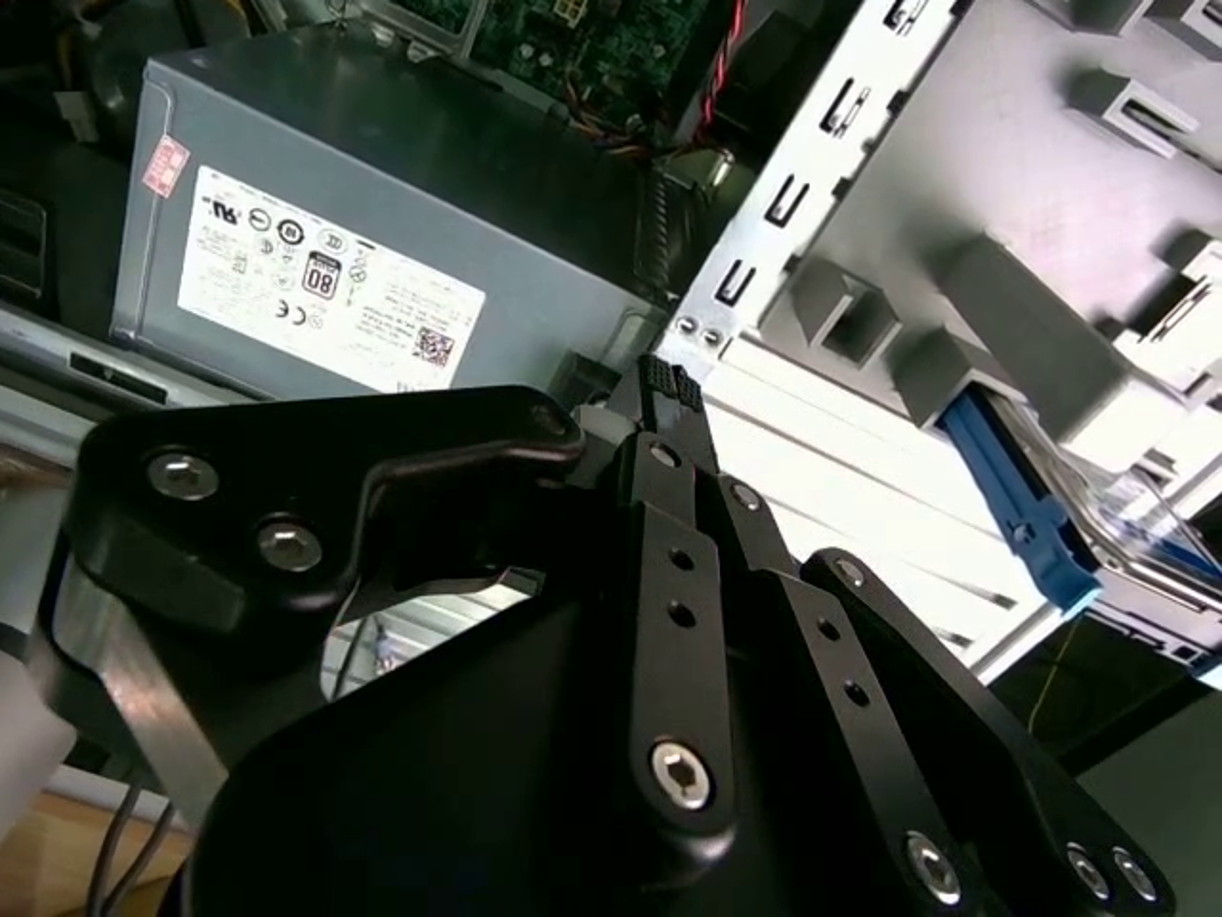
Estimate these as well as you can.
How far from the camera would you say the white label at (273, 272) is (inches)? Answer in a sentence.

I'd estimate 8.0 inches.

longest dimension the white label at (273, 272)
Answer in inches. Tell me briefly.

Somewhere around 3.1 inches.

